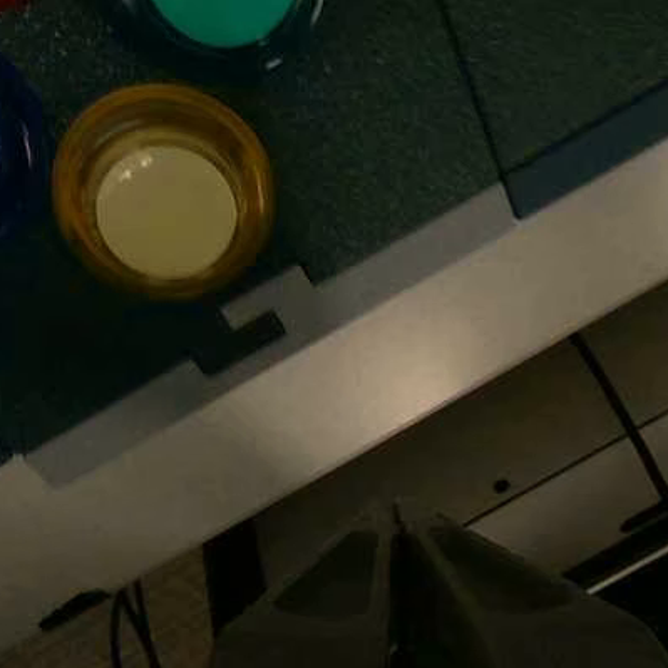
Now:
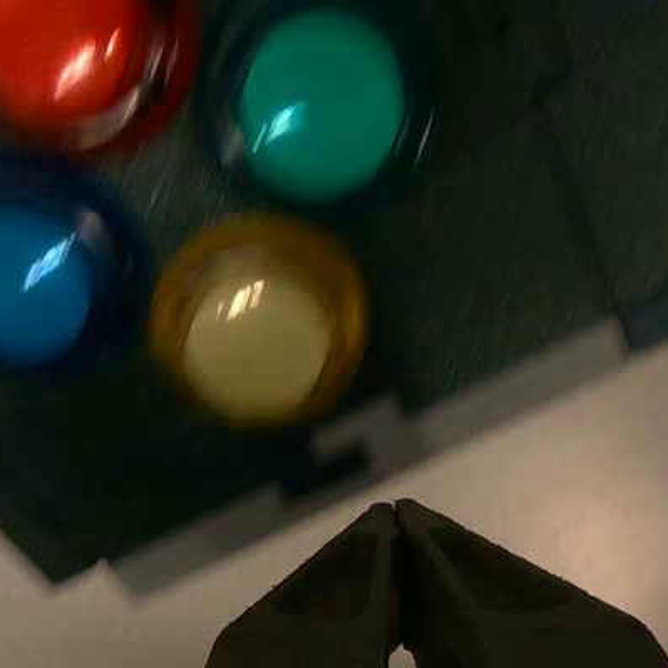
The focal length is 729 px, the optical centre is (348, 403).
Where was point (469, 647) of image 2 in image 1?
on the gripper
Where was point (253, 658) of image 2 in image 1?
on the gripper
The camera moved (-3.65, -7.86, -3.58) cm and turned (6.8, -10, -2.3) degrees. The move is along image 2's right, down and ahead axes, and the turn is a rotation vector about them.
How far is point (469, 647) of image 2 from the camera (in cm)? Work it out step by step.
Match in image 1: it moves with the camera, so can't triangulate
Depth ≈ 8.5 cm
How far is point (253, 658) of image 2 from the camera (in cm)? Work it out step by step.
Match in image 1: it moves with the camera, so can't triangulate
Depth ≈ 7.8 cm
